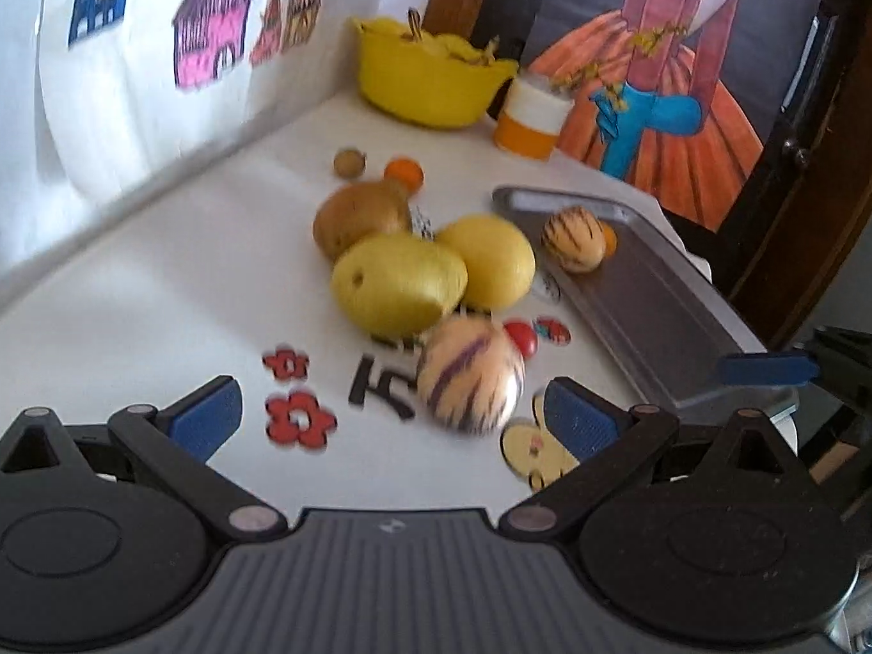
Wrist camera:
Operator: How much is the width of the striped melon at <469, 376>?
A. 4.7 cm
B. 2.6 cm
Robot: A
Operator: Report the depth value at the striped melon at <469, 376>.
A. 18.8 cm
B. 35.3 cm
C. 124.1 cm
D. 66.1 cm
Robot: A
